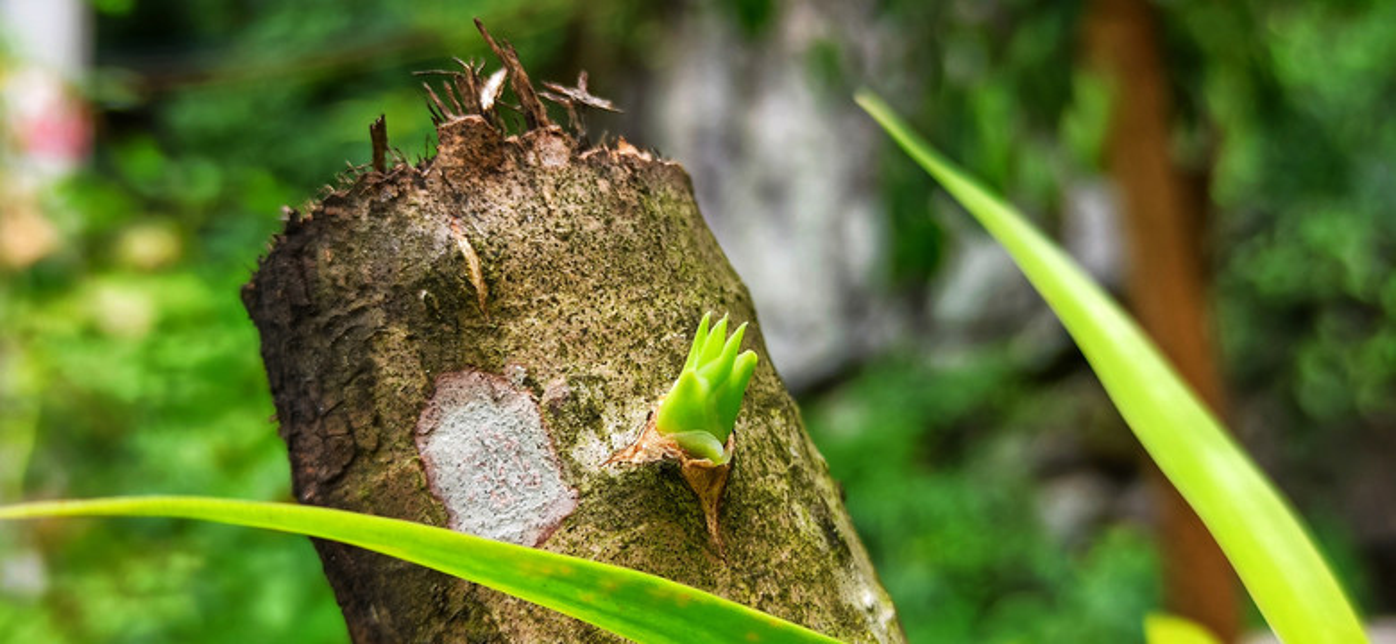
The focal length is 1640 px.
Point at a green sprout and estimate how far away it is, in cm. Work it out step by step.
Location: (707, 392)
Edge pixels: (689, 453), (725, 315)
Size in pixels = √((725 - 689)² + (453 - 315)²) = 143 px
True size ≈ 2.3 cm
Distance = focal length · true size / size in pixels = 1640 · 2.3 / 143 = 26.4 cm
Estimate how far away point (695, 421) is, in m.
0.266
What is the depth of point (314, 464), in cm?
28.5
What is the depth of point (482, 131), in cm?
29.3
